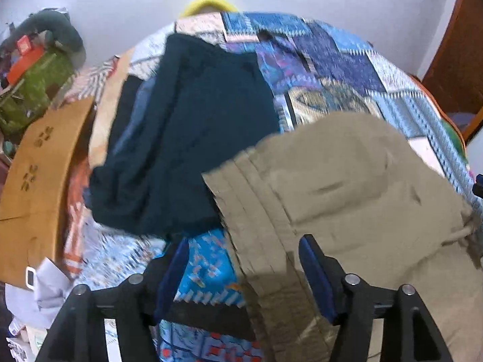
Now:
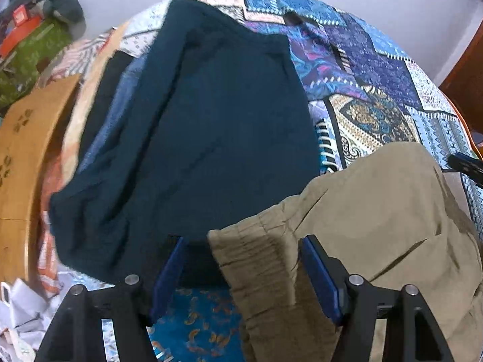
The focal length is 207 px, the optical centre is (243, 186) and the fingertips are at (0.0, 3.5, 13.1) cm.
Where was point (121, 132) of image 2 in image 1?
[143, 128]
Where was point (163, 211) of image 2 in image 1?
[173, 175]
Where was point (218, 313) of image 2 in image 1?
[215, 250]
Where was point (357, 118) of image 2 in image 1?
[308, 101]
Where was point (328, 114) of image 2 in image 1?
[286, 102]
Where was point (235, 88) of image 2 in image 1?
[219, 94]
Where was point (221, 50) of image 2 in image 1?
[207, 69]
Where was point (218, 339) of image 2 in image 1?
[215, 267]
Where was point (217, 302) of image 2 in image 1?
[215, 243]
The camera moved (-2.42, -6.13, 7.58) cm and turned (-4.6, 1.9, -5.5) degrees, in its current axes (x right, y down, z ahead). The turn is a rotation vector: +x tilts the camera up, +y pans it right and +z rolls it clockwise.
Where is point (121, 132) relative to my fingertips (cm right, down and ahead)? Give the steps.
Same point in image 1: (143, 128)
Lens distortion: too large to triangulate
Depth ≈ 15.3 cm
Right of the camera ≈ -10.6 cm
Down from the camera ≈ -4.7 cm
From the fingertips = (right, down, depth) - fingertips = (-10.6, -4.7, 15.3) - (0.0, 3.5, 13.1) = (-10.6, -8.2, 2.2) cm
Between the fingers? no
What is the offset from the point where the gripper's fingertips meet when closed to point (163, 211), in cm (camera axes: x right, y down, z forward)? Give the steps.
Same point in image 1: (173, 175)
Lens distortion: small
Corrected for the turn = (173, 175) rotated by (4.6, -1.9, 5.5) degrees = (167, 151)
Shift in y = 151 - 211 = -60 px
Pixels from centre = 151 - 186 = -35 px
Depth = (focal length · move down - pixels from centre · move ahead) / shift = (207 · (-6.13) - (-35) · 7.58) / (-60) = (-1268.91 - (-265.3)) / (-60) = -1003.61 / (-60) = 16.7 cm
Right of the camera ≈ -6.9 cm
Down from the camera ≈ 2.2 cm
From the fingertips = (right, down, depth) - fingertips = (-6.9, 2.2, 16.7) - (0.0, 3.5, 13.1) = (-6.9, -1.3, 3.6) cm
Between the fingers? no
